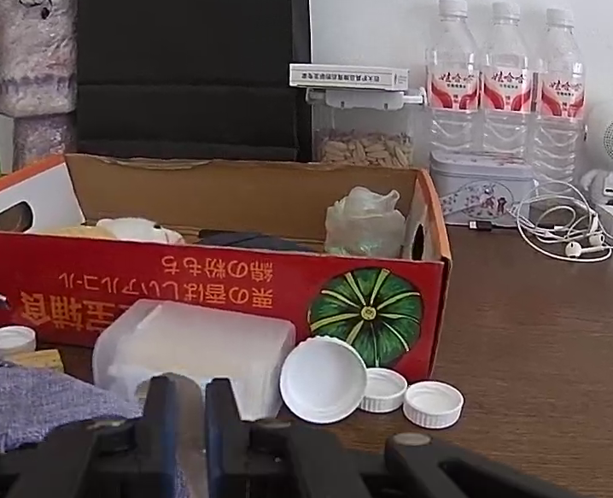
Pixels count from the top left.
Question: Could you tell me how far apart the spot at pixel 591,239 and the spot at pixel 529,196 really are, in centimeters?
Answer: Looks like 8 cm.

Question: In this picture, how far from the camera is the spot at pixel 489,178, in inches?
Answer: The depth is 24 in.

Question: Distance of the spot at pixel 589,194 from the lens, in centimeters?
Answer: I'd estimate 69 cm.

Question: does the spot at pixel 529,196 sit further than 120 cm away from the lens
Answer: no

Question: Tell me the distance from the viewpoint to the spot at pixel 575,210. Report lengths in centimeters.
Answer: About 63 cm.

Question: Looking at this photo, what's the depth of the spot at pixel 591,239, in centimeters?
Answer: I'd estimate 57 cm.

